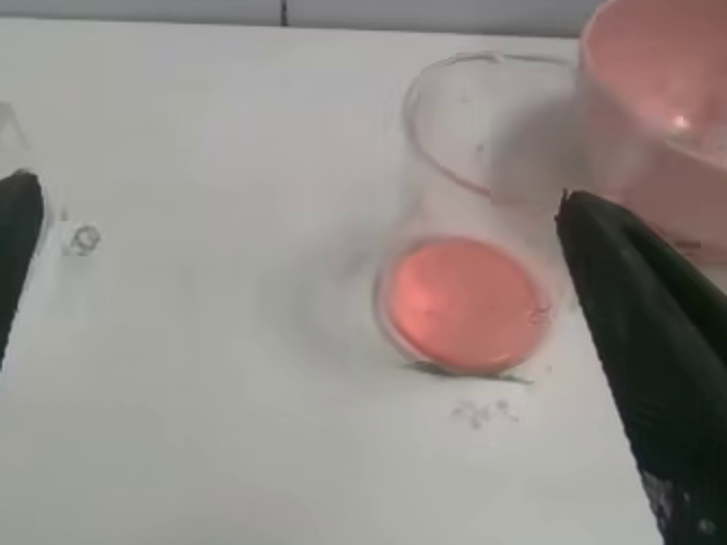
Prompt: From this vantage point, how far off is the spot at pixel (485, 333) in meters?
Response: The depth is 0.316 meters.

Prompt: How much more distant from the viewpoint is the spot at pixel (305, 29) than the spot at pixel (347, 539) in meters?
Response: My estimate is 0.195 meters.

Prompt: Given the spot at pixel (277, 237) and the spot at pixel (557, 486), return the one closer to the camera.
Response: The spot at pixel (557, 486) is nearer the lens.

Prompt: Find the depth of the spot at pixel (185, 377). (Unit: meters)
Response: That's 0.291 meters.

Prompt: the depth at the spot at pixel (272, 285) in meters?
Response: It's roughly 0.325 meters from the lens.

